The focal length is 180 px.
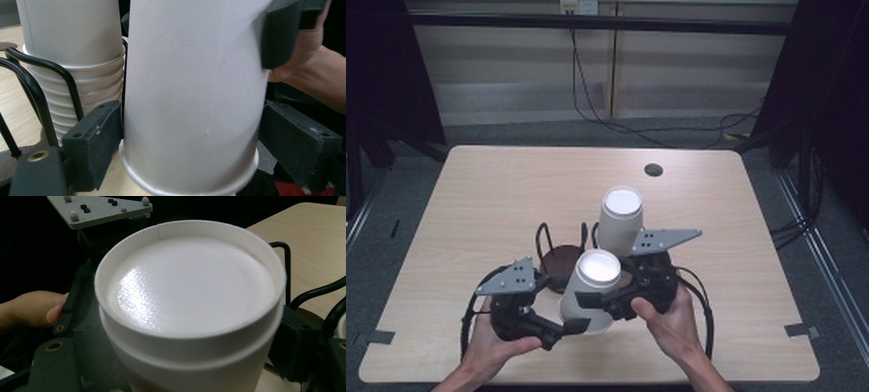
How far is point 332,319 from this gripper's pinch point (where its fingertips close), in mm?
107

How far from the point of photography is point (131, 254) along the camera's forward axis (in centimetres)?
8.4

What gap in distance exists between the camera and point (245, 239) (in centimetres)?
7.9

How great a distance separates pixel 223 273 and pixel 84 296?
120mm

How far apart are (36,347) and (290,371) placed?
1.579 ft

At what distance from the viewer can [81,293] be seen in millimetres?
145

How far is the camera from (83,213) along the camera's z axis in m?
0.122

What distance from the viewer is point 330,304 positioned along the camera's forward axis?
263mm

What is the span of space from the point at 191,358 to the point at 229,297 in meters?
0.027

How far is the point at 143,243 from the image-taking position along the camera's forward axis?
85 mm

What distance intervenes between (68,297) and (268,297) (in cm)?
13.9

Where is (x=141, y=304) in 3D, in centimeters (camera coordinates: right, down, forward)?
(-1.1, 0.4, 6.6)

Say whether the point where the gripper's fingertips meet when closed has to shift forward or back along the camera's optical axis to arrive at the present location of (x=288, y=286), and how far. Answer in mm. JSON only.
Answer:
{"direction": "forward", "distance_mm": 128}

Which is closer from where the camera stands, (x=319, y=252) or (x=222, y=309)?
(x=222, y=309)

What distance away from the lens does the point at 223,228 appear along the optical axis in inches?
3.30

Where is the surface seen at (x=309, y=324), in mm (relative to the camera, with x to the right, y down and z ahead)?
(53, 12, 69)

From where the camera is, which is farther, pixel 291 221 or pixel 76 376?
pixel 291 221

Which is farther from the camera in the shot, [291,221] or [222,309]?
[291,221]

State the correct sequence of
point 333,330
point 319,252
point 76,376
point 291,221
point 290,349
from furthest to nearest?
1. point 291,221
2. point 319,252
3. point 333,330
4. point 290,349
5. point 76,376

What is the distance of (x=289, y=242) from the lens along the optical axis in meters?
0.405

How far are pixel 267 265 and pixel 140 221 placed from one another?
10.3 cm

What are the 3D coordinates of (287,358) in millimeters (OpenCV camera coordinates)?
(48, 27, 74)

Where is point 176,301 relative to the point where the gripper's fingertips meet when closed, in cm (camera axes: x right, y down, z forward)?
(-0.8, -0.4, -4.7)

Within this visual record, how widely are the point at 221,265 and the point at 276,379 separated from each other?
0.212 meters

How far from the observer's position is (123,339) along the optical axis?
0.056m

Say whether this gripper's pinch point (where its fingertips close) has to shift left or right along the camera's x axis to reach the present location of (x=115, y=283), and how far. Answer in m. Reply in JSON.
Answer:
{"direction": "left", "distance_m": 0.032}

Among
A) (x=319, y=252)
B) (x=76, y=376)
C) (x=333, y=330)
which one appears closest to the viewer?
(x=76, y=376)
